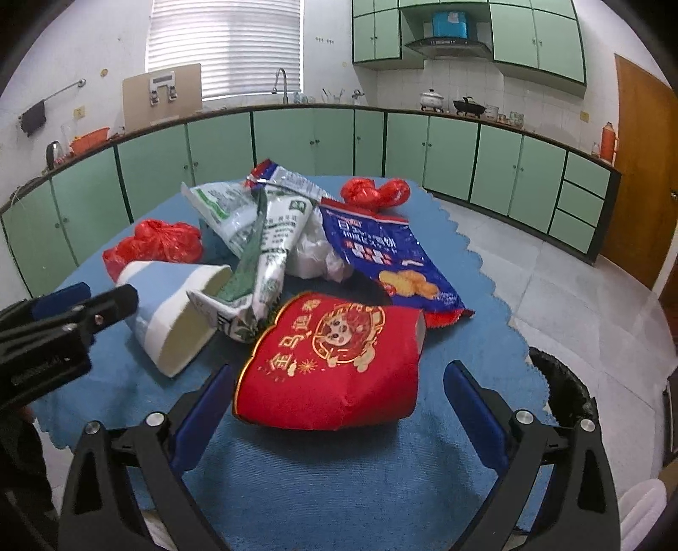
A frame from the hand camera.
Q: Let me know the depth of point (357, 159).
A: 213.0 centimetres
Q: depth from camera for point (562, 260)
A: 132.0 centimetres
Q: I'm trying to figure out if point (300, 178) or point (270, 419) is closer to the camera. Which?
A: point (270, 419)
Q: Between point (366, 245) and point (165, 384), what's closest to the camera?
A: point (165, 384)
Q: How far is point (285, 175) from me, looking through this camera?
A: 27.7 centimetres
Q: How much distance lies between point (366, 245) and point (165, 384), point to point?
A: 17.3 centimetres
